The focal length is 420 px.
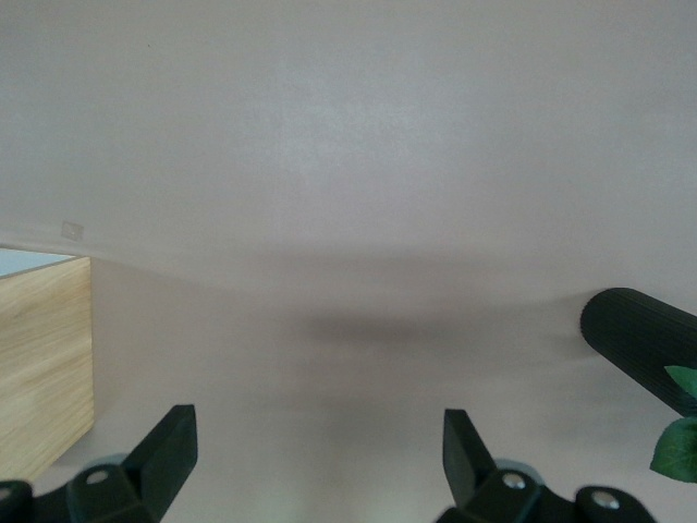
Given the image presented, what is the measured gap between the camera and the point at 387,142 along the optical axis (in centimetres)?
52.3

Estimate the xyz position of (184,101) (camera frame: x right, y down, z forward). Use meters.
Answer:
(-0.208, -0.201, 0.523)

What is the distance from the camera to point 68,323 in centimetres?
53.4

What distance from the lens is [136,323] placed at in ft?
1.902

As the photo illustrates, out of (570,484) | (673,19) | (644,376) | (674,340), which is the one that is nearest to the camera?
(674,340)

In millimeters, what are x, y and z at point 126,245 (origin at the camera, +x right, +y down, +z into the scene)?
(-300, -23, 560)

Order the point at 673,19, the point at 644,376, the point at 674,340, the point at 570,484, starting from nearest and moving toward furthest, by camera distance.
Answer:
1. the point at 674,340
2. the point at 644,376
3. the point at 673,19
4. the point at 570,484

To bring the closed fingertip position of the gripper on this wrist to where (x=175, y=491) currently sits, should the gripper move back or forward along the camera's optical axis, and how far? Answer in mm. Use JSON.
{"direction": "back", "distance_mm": 24}

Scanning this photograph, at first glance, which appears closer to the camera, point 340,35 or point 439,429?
point 340,35

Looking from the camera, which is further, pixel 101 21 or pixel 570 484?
pixel 570 484

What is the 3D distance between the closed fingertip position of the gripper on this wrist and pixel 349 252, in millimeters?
394

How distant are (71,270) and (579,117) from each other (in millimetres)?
663

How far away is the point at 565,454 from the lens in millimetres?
597

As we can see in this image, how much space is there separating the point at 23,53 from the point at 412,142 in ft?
1.622

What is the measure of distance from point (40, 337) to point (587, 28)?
736 mm

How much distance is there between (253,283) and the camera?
0.563 metres

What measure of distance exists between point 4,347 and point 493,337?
56.7cm

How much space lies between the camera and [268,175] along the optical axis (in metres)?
0.536

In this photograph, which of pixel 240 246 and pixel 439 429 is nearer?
pixel 240 246

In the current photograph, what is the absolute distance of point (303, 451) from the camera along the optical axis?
2.000 feet

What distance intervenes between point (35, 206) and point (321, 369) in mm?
440

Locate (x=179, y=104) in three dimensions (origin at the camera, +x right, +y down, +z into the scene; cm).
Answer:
(-21.5, -19.9, 52.4)

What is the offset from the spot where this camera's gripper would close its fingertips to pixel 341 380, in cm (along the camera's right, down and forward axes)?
(-0.3, 10.4, 42.2)

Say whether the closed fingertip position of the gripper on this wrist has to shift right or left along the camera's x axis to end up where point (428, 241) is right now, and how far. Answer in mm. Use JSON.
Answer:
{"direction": "right", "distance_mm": 111}

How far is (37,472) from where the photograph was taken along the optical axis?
0.499 metres

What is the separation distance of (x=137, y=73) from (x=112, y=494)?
55.1 centimetres

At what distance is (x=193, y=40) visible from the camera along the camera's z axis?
0.509 m
